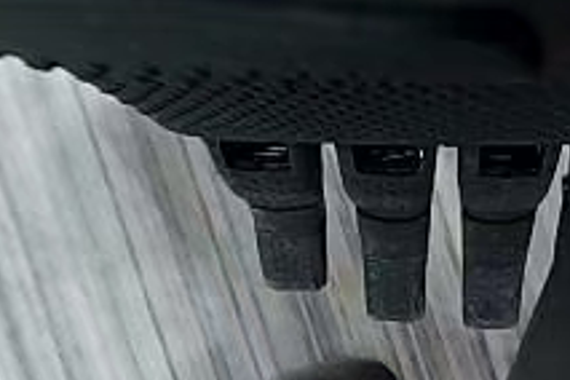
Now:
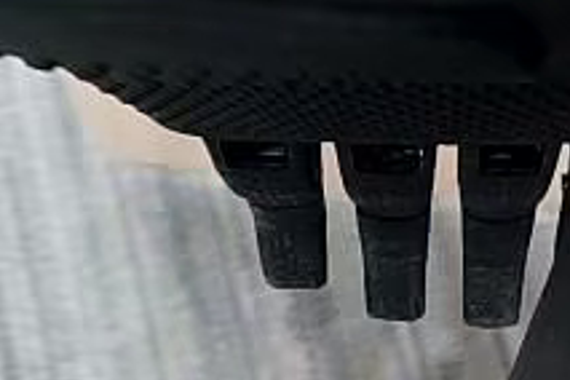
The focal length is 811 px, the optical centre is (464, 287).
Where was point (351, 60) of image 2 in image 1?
on the gripper
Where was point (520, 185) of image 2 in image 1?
on the gripper
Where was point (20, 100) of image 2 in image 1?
out of view
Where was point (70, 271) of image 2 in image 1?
[50, 192]
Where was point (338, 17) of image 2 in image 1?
on the gripper
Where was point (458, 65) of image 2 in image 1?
on the gripper
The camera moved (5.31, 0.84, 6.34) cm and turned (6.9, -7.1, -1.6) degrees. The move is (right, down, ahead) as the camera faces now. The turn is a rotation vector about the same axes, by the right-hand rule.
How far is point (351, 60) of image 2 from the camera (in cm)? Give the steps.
Match in image 1: it moves with the camera, so can't triangulate
Depth by eye ≈ 6.8 cm
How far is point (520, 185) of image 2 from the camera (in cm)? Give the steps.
Match in image 1: it moves with the camera, so can't triangulate
Depth by eye ≈ 13.5 cm
